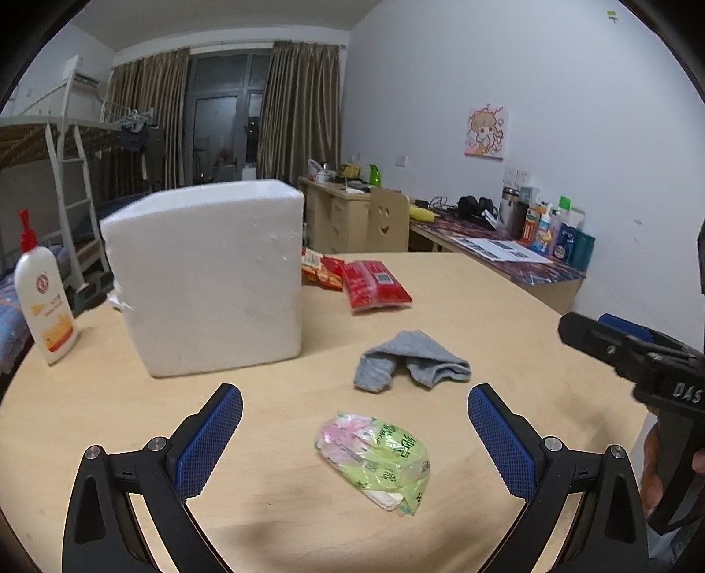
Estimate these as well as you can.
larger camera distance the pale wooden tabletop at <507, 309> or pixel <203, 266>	The pale wooden tabletop at <507, 309>
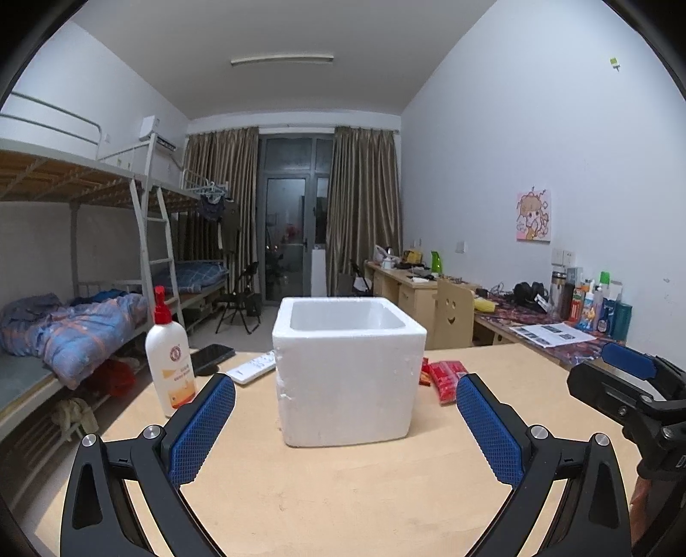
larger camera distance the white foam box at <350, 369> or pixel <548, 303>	Pixel <548, 303>
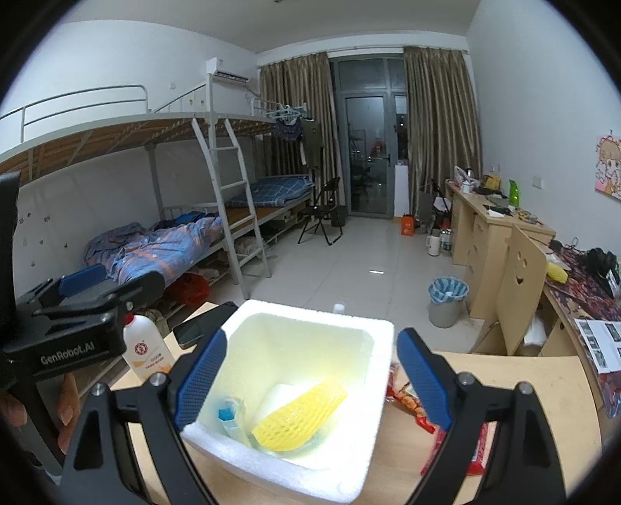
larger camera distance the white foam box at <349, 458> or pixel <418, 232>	Pixel <418, 232>
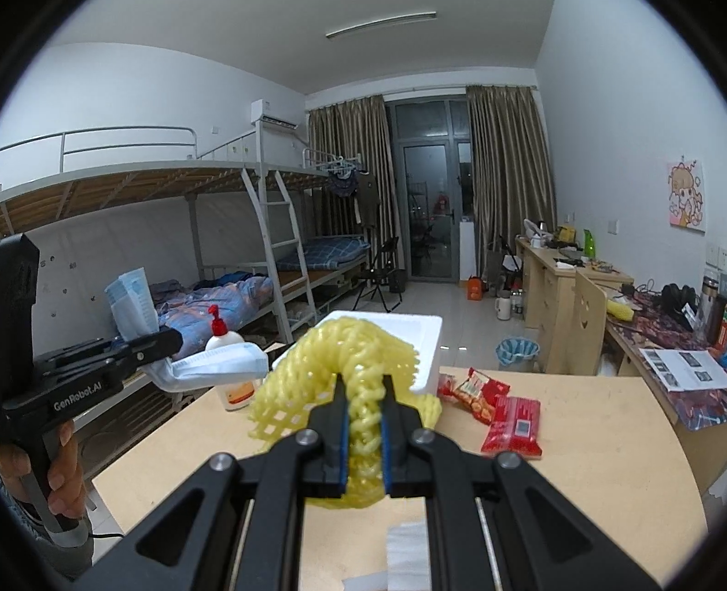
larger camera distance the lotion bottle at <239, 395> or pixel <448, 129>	Pixel <448, 129>
